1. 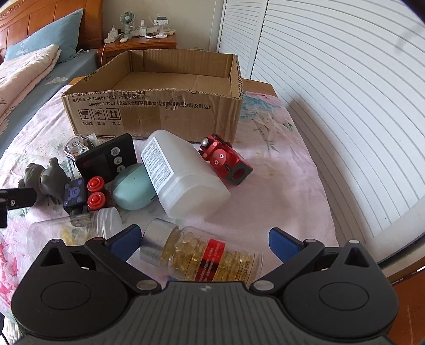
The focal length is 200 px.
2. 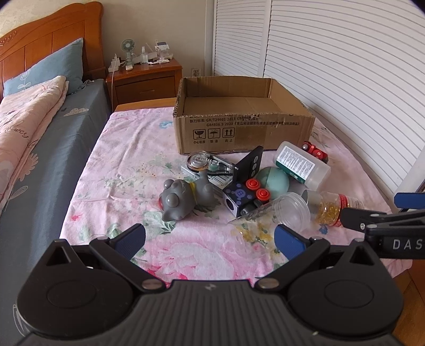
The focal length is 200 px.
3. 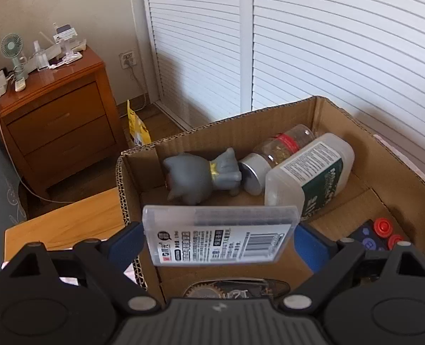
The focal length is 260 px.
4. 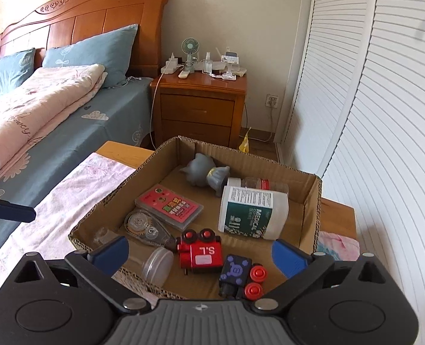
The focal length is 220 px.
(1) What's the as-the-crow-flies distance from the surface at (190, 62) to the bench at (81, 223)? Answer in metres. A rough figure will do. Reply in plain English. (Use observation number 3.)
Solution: About 0.87 m apart.
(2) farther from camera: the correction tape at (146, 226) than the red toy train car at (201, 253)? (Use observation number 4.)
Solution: yes
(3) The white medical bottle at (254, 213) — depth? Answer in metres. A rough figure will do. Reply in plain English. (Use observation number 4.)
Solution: 0.26 m.
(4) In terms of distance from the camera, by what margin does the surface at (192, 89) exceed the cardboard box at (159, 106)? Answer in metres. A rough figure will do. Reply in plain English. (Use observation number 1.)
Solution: The surface at (192, 89) is farther by 0.13 m.
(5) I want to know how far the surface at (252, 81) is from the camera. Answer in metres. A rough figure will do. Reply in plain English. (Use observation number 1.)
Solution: The camera is 0.45 m from the surface at (252, 81).
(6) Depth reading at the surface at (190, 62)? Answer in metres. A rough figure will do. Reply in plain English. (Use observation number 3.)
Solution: About 0.99 m.
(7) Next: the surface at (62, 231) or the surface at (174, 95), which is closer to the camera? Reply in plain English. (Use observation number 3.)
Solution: The surface at (62, 231) sits closer.
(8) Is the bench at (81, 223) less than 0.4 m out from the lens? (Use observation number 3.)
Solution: yes
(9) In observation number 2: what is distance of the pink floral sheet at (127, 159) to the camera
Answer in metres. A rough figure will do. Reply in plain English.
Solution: Roughly 0.34 m from the viewpoint.
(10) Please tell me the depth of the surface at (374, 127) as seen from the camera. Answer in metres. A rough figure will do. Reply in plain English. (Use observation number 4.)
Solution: Maybe 0.43 m.
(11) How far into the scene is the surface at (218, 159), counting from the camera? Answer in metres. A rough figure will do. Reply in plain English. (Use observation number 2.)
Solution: Estimated at 0.31 m.
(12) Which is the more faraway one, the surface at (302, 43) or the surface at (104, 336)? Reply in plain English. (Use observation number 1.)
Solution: The surface at (302, 43) lies farther out.
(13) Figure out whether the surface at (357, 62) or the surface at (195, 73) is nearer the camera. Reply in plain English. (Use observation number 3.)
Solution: Going with the surface at (357, 62).
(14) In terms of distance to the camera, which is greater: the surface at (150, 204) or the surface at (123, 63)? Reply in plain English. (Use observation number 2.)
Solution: The more distant is the surface at (123, 63).
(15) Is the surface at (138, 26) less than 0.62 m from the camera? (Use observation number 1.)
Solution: no
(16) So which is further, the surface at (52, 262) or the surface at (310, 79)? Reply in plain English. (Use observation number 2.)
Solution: My answer is the surface at (310, 79).
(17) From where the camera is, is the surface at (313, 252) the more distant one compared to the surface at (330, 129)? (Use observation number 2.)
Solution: no
